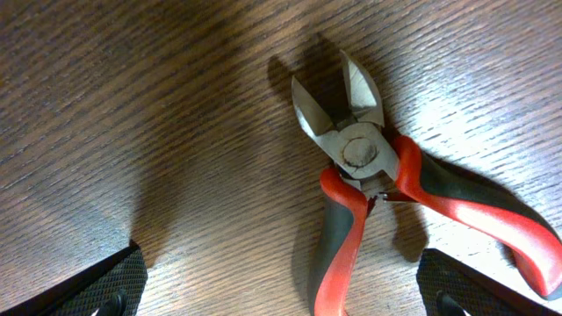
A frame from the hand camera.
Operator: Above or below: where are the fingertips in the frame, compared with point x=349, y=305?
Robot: above
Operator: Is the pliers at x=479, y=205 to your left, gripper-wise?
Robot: nope
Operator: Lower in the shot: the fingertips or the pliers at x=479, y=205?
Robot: the fingertips
